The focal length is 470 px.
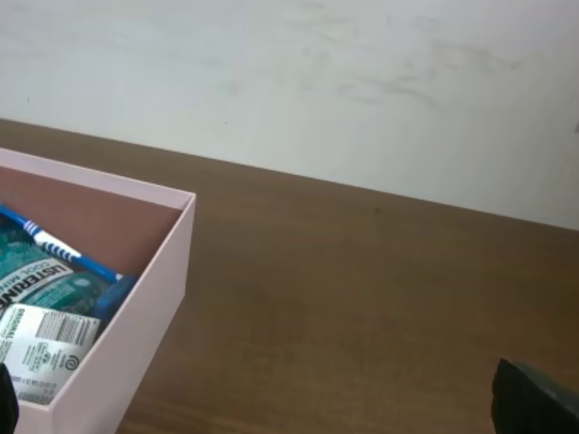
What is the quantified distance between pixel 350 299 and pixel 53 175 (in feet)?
0.869

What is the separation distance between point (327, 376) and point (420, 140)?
0.369 meters

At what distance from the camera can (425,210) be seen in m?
0.621

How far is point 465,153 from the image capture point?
616 millimetres

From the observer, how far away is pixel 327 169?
0.632 m

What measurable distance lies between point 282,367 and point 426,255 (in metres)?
0.246

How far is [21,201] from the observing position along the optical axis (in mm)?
346

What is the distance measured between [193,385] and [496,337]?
0.266m

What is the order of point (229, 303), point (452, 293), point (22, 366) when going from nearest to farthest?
point (22, 366), point (229, 303), point (452, 293)

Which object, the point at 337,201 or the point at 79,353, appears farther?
the point at 337,201

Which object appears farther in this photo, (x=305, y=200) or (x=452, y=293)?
(x=305, y=200)

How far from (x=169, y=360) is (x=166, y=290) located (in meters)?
0.049

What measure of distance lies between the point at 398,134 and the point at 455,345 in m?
0.294

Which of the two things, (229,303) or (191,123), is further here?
(191,123)

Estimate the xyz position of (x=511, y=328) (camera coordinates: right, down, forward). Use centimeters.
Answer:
(19.4, 9.8, 43.6)

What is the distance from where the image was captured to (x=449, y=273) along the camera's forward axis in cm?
49.8

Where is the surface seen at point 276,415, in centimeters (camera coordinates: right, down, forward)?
(-0.9, 12.5, 29.7)

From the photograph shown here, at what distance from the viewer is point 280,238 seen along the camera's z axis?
48.7cm

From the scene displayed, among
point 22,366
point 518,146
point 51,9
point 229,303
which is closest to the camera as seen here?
point 22,366

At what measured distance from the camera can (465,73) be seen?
57.0 cm

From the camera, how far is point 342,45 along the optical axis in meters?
0.558

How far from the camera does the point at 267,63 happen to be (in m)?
0.569

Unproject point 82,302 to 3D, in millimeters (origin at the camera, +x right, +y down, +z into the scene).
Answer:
(-132, 54, 289)
